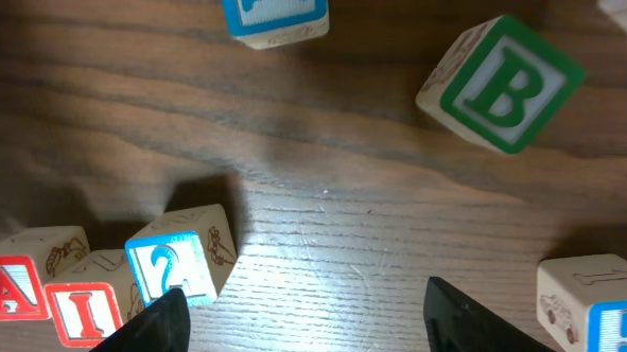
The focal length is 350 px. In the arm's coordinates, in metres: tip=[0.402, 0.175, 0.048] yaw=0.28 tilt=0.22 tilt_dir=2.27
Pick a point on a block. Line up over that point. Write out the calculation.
Block: pixel (503, 81)
Where the gripper would land: (310, 241)
Error right in the picture ≈ 0.057 m
Error up in the picture ≈ 0.064 m
Picture right, in the arm's axes = (cos(yaw), sin(yaw)) = (cos(0.28), sin(0.28)) = (0.961, 0.276)
Picture up, in the arm's axes = (-sin(yaw), cos(yaw)) = (-0.276, 0.961)
Move = error right · picture right + error up · picture up = 0.057 · (0.961, 0.276) + 0.064 · (-0.276, 0.961) = (0.037, 0.077) m
Goal = tip + move = (0.402, 0.175) + (0.037, 0.077) = (0.439, 0.252) m
Length of the move = √(0.037² + 0.077²) = 0.085 m
Already lined up (within 0.02 m)? 0.085 ≥ 0.02, so no
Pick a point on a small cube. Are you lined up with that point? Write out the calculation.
Small cube: pixel (181, 254)
Where the gripper would land: (310, 241)
Error right in the picture ≈ -0.044 m
Error up in the picture ≈ 0.004 m
Picture right, in the arm's axes = (cos(yaw), sin(yaw)) = (cos(0.28), sin(0.28)) = (0.961, 0.276)
Picture up, in the arm's axes = (-sin(yaw), cos(yaw)) = (-0.276, 0.961)
Move = error right · picture right + error up · picture up = -0.044 · (0.961, 0.276) + 0.004 · (-0.276, 0.961) = (-0.043, -0.008) m
Goal = tip + move = (0.402, 0.175) + (-0.043, -0.008) = (0.359, 0.167) m
Length of the move = √((-0.043)² + (-0.008)²) = 0.044 m
Lined up (within 0.02 m)? 0.044 ≥ 0.02, so no
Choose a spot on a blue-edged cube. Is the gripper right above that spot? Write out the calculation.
Blue-edged cube: pixel (270, 22)
Where the gripper would land: (310, 241)
Error right in the picture ≈ -0.010 m
Error up in the picture ≈ 0.080 m
Picture right, in the arm's axes = (cos(yaw), sin(yaw)) = (cos(0.28), sin(0.28)) = (0.961, 0.276)
Picture up, in the arm's axes = (-sin(yaw), cos(yaw)) = (-0.276, 0.961)
Move = error right · picture right + error up · picture up = -0.010 · (0.961, 0.276) + 0.080 · (-0.276, 0.961) = (-0.032, 0.074) m
Goal = tip + move = (0.402, 0.175) + (-0.032, 0.074) = (0.370, 0.249) m
Length of the move = √((-0.032)² + 0.074²) = 0.081 m
Lined up (within 0.02 m)? 0.081 ≥ 0.02, so no
